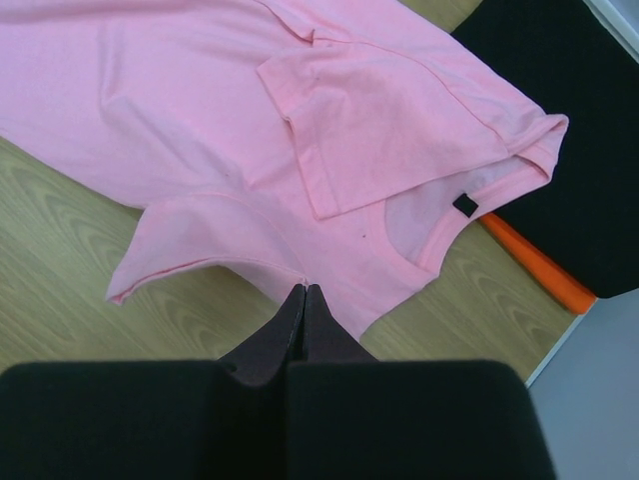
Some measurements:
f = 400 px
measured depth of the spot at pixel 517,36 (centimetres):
37
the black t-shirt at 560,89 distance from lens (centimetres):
37
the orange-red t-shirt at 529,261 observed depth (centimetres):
38
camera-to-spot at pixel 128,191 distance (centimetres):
35
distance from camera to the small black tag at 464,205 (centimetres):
36
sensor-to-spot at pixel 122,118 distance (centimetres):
34
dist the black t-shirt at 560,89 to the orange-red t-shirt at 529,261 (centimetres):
17
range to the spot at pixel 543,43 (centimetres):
37
